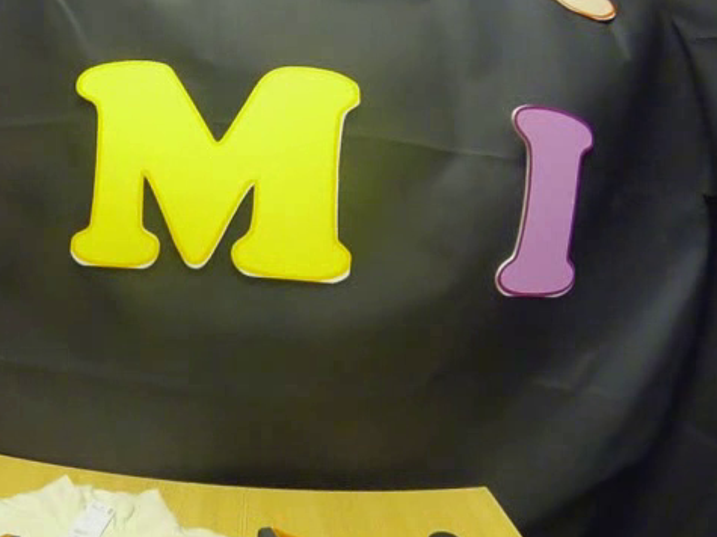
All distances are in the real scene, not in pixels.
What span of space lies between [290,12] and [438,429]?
767 mm

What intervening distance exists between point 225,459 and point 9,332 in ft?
1.447

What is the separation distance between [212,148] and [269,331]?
1.015 ft

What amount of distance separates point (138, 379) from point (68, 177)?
373mm

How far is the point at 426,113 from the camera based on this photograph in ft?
2.251

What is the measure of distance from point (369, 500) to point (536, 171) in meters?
0.689

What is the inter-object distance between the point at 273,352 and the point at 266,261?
0.156 meters

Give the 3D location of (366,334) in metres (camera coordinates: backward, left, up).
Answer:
(-0.737, -0.013, -0.110)

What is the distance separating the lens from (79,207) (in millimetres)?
612

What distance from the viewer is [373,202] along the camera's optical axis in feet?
2.293

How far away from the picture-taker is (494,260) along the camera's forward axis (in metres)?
0.760

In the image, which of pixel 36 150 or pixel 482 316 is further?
pixel 482 316

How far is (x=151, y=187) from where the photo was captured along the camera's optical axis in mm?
632

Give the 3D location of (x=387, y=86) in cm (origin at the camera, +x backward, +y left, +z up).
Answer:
(-66.4, -6.4, 28.9)

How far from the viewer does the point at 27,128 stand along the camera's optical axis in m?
0.569

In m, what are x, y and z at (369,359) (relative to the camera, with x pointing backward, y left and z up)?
(-0.749, -0.020, -0.156)

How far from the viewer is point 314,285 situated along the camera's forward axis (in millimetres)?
708

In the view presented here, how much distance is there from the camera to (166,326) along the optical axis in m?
0.672

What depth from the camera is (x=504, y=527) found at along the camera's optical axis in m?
0.790
